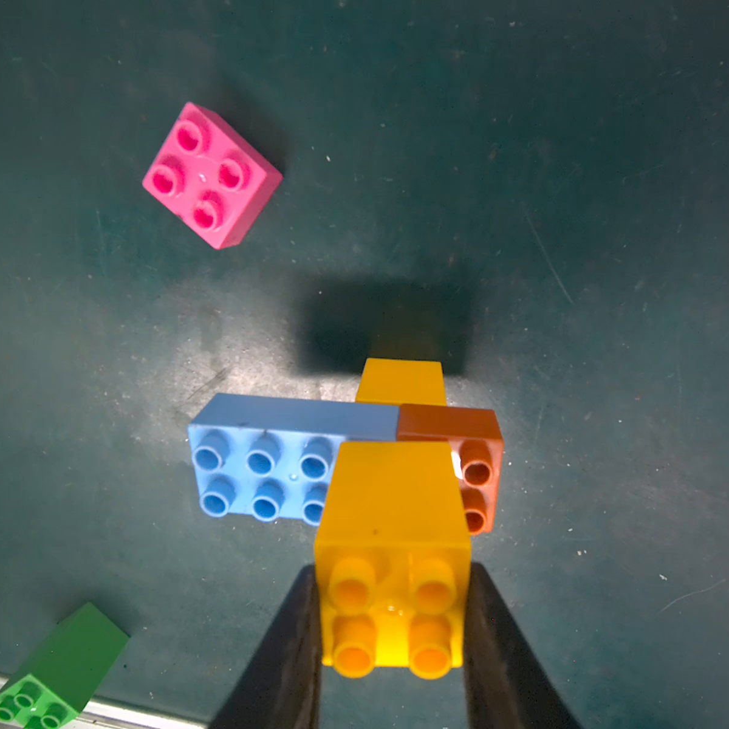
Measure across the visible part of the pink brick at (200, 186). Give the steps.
True span ≈ 3.4 cm
Endpoints: (176, 215), (243, 139)
Span in the image = √((243 − 176)² + (215 − 139)²) = 101 px
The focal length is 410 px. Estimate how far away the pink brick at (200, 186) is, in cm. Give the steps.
Depth = focal length × true span / span in the image = 410 × 3.4 / 101 = 13.8 cm
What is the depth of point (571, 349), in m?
0.17
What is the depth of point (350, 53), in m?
0.14
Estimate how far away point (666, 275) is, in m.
0.16
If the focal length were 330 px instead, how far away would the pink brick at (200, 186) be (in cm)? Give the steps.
Depth = focal length × true span / span in the image = 330 × 3.4 / 101 = 11.1 cm
